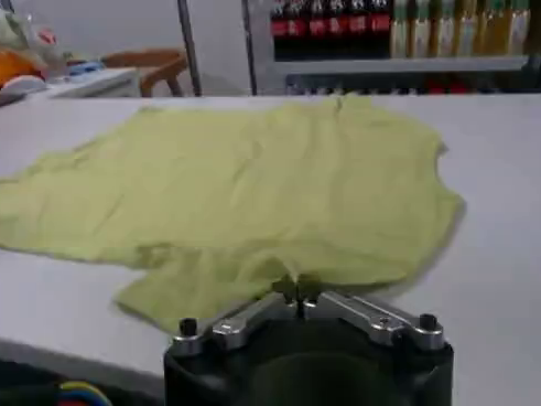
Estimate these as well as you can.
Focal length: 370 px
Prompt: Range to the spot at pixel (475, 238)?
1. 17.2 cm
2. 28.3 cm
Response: 2

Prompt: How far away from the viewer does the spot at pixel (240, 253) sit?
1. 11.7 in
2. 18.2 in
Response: 1

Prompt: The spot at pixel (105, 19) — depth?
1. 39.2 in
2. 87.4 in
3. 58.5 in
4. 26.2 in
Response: 2

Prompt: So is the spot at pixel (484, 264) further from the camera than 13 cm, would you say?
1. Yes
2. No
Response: 1

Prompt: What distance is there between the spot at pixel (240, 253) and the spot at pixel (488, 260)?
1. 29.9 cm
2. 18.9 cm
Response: 2

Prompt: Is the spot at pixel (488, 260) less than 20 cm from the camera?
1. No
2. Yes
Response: 1

